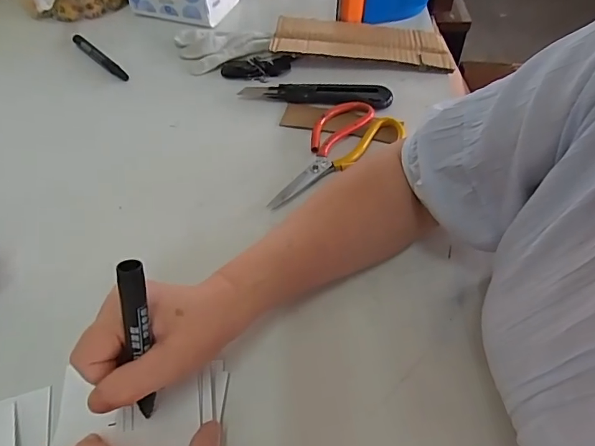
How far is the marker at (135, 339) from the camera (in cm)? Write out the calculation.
Opposite edges: (132, 259), (143, 416)
True size across the line of sight ≈ 9.5 cm
Apparent size = √((143 - 132)² + (416 - 259)²) = 157 px
Focal length ≈ 460 px
Distance from the camera = focal length · true size / apparent size = 460 · 9.5 / 157 = 27.8 cm
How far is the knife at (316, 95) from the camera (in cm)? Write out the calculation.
Opposite edges: (239, 93), (393, 98)
True size across the line of sight ≈ 18.9 cm
Apparent size = √((393 - 239)² + (98 - 93)²) = 154 px
Distance from the camera = focal length · true size / apparent size = 460 · 18.9 / 154 = 56.5 cm
